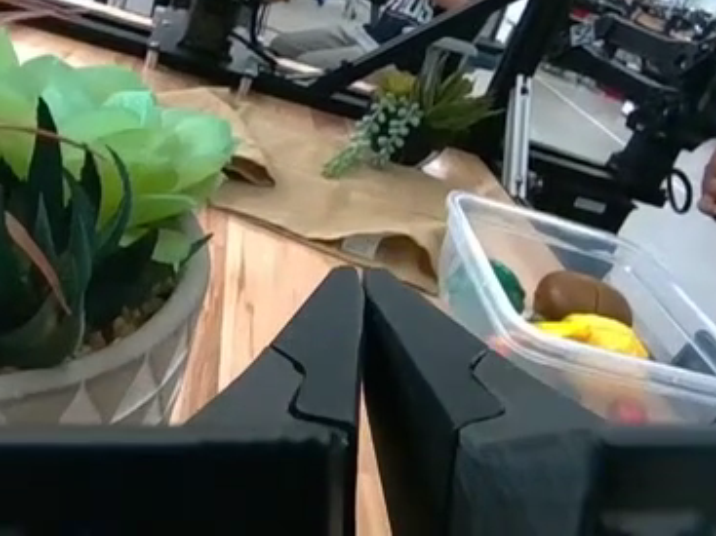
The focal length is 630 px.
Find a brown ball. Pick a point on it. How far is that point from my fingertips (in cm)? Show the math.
Where the fingertips would meet: at (370, 301), depth ≈ 11.0 cm
Brown ball: at (570, 293), depth ≈ 43.9 cm
Forward = object depth − fingertip depth = 43.9 − 11.0 = 32.9 cm
Right of the fingertips ≈ 17.0 cm
Down from the fingertips ≈ 5.2 cm
Distance = √(forward² + right² + down²) = √(32.9² + 17.0² + 5.2²) = 37.4 cm
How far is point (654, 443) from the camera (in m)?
0.04
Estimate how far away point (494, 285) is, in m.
0.36
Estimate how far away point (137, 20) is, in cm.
78.7
